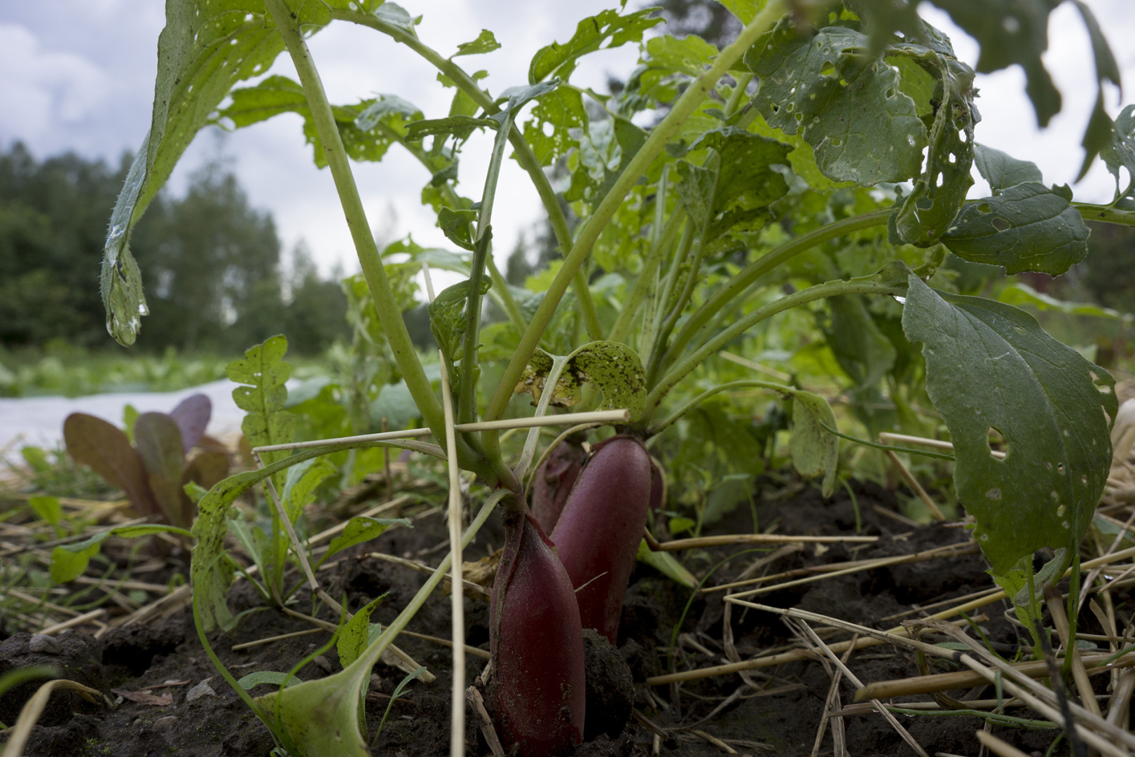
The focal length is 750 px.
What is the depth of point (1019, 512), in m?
0.195
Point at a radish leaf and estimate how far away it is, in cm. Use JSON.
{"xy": [1023, 413], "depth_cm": 20.5}
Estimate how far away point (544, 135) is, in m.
0.329
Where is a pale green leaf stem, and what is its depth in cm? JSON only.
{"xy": [750, 324], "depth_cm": 28.1}
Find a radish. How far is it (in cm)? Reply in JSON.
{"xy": [604, 529], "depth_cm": 27.1}
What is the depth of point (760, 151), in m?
0.281
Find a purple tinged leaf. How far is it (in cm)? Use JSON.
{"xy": [162, 462], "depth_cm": 45.7}
